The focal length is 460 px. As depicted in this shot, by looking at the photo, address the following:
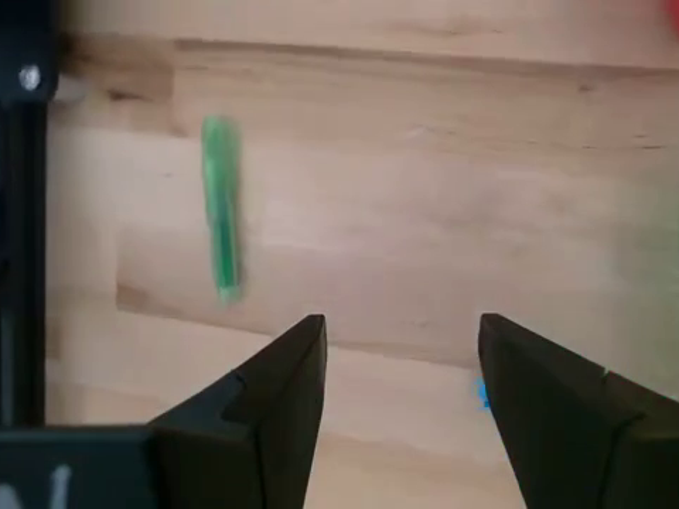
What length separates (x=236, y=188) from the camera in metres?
0.229

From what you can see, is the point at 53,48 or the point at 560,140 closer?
the point at 560,140

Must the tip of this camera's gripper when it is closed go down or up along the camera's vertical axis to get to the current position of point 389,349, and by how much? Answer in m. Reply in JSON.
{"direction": "down", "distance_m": 0.027}

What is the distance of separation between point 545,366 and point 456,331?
0.144m

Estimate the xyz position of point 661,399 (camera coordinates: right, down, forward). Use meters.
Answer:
(0.046, 0.021, 0.063)

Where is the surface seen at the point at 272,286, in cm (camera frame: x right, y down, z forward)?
(-3.3, 1.6, 23.2)

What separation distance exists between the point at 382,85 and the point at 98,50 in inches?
5.67

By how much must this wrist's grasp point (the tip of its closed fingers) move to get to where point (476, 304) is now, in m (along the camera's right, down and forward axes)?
(0.048, 0.003, 0.103)

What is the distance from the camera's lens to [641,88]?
18.4cm

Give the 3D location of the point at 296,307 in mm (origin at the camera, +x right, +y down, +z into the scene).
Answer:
(-21, 27, 231)

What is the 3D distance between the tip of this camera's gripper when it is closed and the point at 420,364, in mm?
120

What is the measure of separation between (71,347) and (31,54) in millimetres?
151

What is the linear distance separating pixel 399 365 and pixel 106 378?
0.164 m

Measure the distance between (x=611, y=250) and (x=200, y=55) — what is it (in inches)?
8.30

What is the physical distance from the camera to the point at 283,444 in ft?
0.229

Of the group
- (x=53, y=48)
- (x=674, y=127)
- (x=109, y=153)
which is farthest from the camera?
(x=109, y=153)

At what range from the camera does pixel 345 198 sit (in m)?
0.218

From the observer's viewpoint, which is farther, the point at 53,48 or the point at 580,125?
the point at 53,48

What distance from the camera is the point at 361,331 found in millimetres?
225

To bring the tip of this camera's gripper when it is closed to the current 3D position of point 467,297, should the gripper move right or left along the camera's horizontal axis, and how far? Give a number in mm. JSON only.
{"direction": "right", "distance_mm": 44}

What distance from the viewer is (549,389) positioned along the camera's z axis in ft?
0.235

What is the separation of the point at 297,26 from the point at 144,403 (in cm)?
21.3

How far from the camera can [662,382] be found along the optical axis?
0.649 feet

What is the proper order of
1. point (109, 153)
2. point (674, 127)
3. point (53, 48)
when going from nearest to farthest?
1. point (674, 127)
2. point (53, 48)
3. point (109, 153)

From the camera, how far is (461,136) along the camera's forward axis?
0.202 meters

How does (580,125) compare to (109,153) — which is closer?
(580,125)

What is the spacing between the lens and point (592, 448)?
0.200ft
